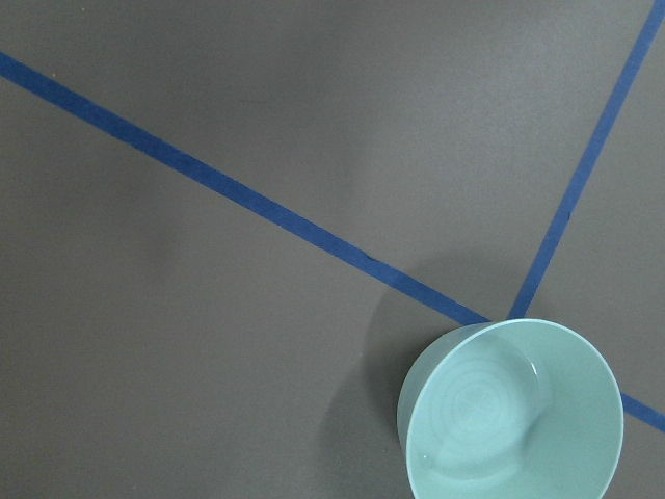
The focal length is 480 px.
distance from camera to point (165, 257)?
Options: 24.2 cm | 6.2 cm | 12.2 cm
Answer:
24.2 cm
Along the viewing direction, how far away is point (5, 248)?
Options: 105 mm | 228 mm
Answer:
228 mm
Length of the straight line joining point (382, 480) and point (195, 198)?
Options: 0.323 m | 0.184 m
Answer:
0.184 m
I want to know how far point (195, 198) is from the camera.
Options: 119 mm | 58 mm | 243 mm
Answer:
243 mm
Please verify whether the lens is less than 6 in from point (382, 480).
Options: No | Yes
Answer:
No
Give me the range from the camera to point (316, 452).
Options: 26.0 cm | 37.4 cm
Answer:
26.0 cm
